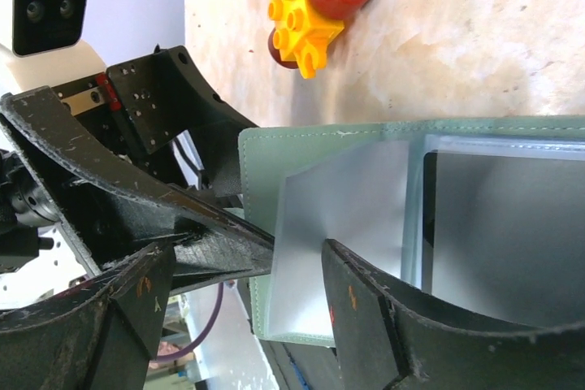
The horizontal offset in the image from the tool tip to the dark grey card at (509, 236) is 3.3 inches right.
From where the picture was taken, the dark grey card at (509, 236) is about 4.2 inches away.
